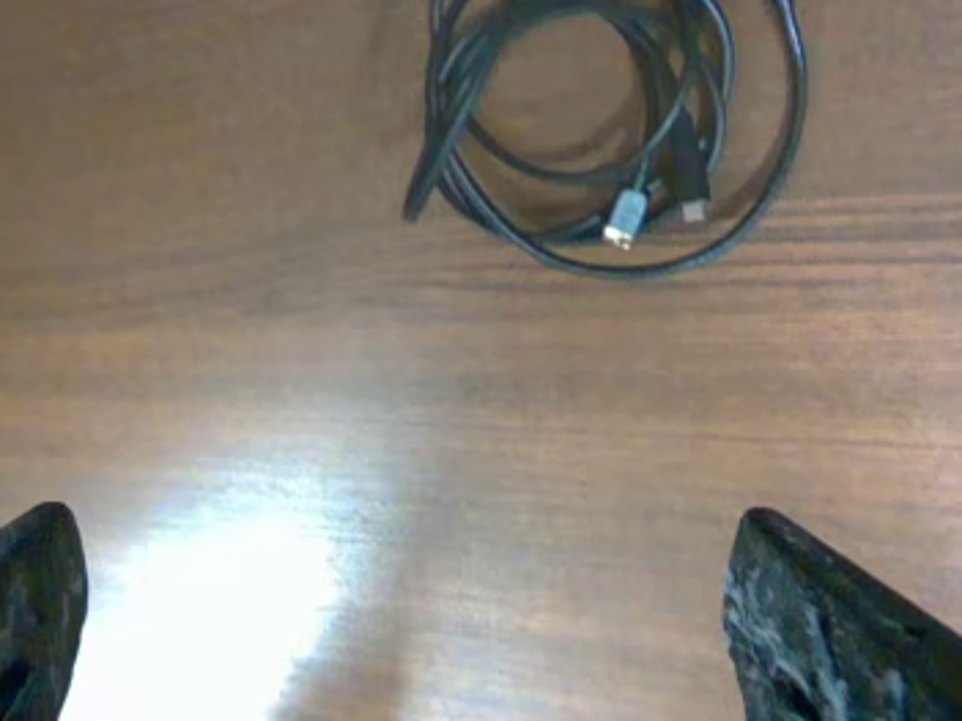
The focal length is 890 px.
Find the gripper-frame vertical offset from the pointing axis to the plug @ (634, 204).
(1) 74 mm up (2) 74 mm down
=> 2
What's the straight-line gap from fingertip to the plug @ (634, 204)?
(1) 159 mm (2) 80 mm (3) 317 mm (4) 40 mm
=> 3
